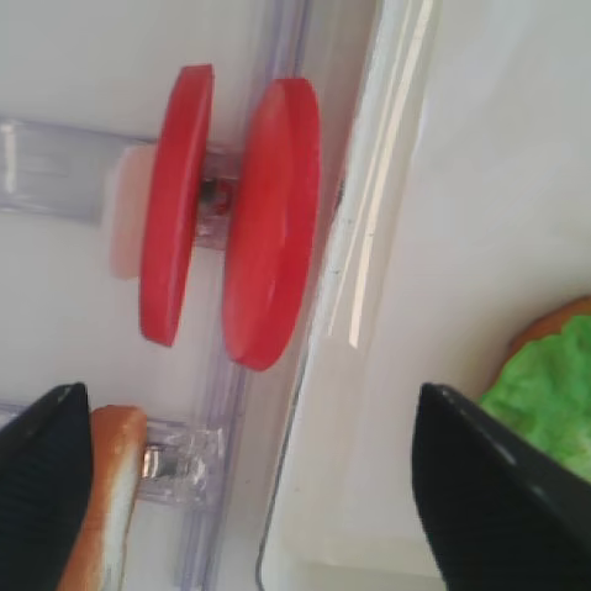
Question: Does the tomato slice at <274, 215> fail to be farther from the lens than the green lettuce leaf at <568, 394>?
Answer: yes

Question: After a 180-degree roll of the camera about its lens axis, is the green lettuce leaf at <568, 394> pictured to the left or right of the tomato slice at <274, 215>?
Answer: left

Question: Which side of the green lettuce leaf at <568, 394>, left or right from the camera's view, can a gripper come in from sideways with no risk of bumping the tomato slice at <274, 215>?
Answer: right

